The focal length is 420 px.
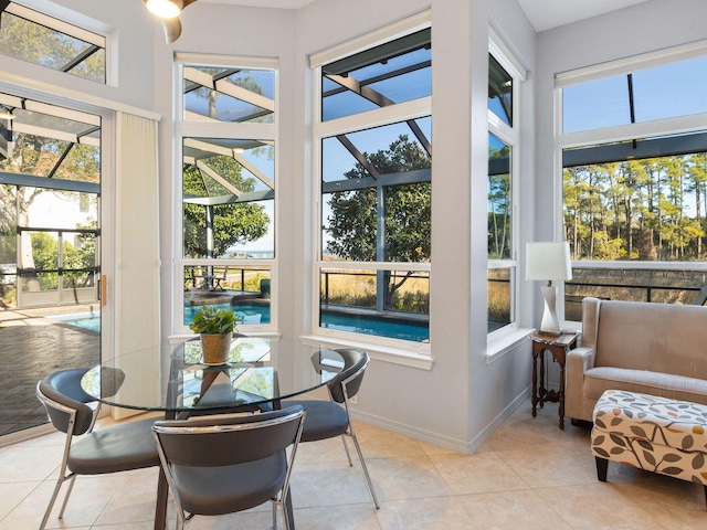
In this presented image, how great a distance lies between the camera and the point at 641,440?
2.25 metres

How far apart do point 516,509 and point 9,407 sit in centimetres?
329

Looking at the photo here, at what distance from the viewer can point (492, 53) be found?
3.19m

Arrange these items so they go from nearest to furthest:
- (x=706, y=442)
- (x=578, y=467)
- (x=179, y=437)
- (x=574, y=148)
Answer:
(x=179, y=437), (x=706, y=442), (x=578, y=467), (x=574, y=148)

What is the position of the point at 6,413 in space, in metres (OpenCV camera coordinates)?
(-2.38, 1.02, 2.85)

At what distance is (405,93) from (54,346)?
3.20 metres

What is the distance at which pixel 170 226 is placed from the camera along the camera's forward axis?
343 centimetres

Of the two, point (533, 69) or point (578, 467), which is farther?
point (533, 69)

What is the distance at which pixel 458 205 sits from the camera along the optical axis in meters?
2.69

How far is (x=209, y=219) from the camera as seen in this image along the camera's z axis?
140 inches

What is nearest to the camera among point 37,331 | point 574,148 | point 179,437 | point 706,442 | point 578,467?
point 179,437

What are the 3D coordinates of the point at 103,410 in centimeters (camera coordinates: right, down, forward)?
(-198, 115, 329)

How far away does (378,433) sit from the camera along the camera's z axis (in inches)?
117

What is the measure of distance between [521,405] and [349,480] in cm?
185

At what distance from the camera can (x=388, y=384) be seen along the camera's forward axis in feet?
9.94

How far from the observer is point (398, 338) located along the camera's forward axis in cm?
316

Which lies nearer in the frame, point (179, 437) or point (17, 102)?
point (179, 437)

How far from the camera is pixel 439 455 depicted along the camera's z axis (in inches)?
105

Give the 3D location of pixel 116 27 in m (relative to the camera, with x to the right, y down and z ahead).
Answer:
(-1.80, -1.81, 3.17)

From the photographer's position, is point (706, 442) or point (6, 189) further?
point (6, 189)

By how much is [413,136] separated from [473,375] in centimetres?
173

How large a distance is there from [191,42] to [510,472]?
153 inches

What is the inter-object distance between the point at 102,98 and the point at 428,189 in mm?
2488
